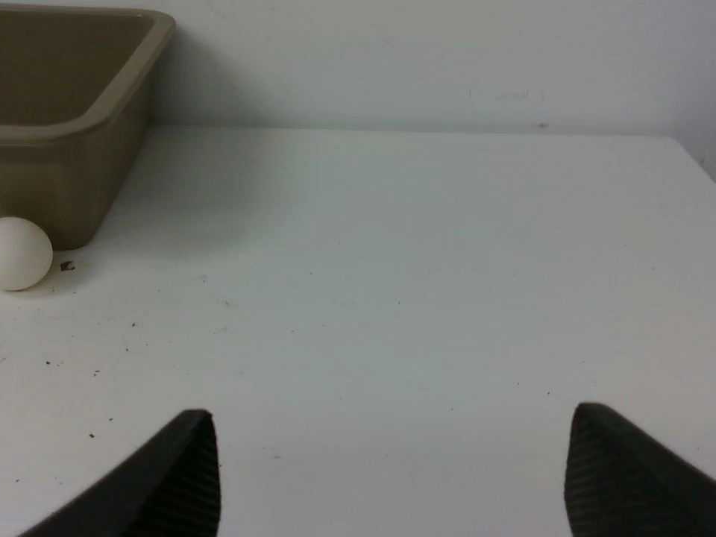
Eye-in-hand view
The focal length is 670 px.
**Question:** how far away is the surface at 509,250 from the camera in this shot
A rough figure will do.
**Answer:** 44 centimetres.

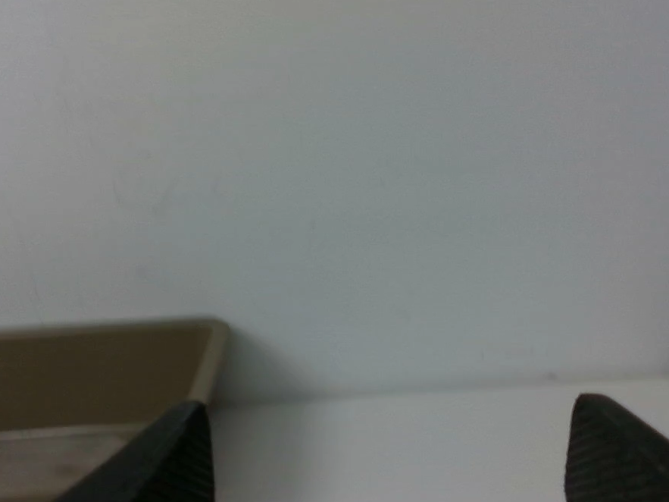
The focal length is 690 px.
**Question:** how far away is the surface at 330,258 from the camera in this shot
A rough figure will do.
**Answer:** 62 centimetres.

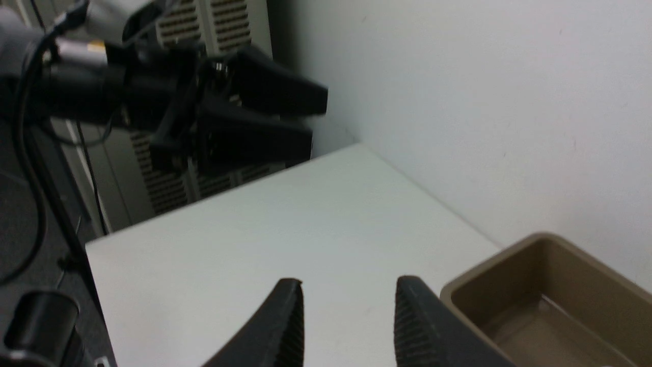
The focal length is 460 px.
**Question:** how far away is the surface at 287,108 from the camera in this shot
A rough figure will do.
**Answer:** 37 centimetres.

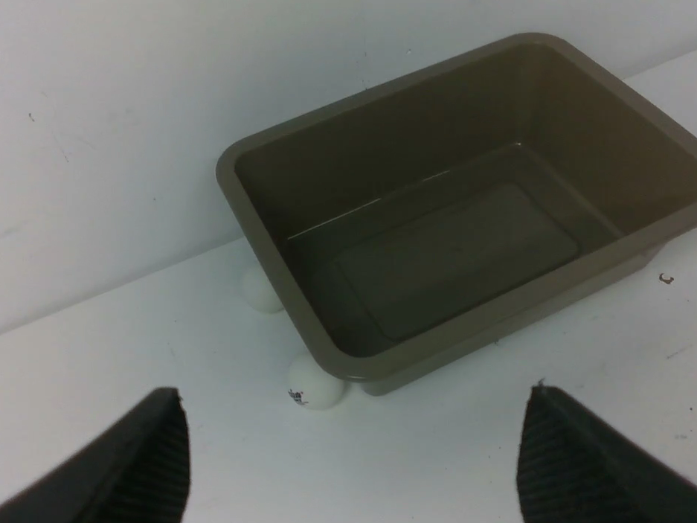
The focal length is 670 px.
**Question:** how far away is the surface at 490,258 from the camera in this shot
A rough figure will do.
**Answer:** 53 centimetres.

